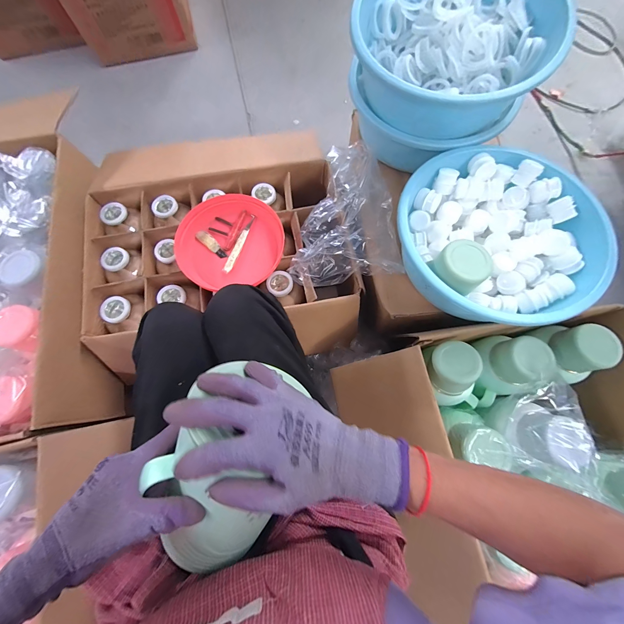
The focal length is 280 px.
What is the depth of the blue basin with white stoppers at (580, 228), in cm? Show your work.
Edges: (397, 235), (615, 235)
True span ≈ 40.9 cm
Span in the image = 615 - 397 = 218 px
Depth = focal length × true span / span in the image = 280 × 40.9 / 218 = 52.5 cm
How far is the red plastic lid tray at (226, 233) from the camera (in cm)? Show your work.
Edges: (174, 243), (284, 243)
True span ≈ 24.9 cm
Span in the image = 284 - 174 = 110 px
Depth = focal length × true span / span in the image = 280 × 24.9 / 110 = 63.4 cm
